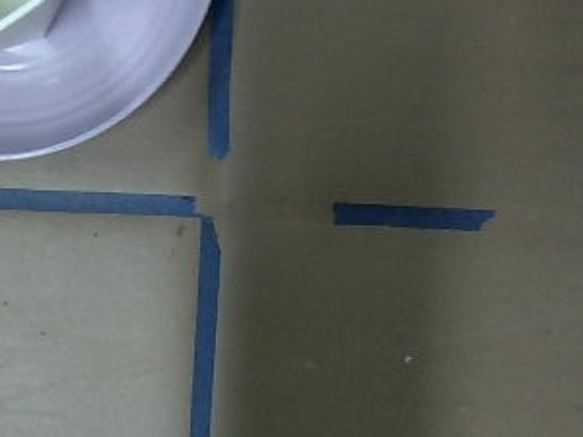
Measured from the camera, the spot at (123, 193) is forty-two centimetres away.
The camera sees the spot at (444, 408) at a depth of forty-four centimetres.
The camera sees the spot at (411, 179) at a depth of forty-two centimetres.
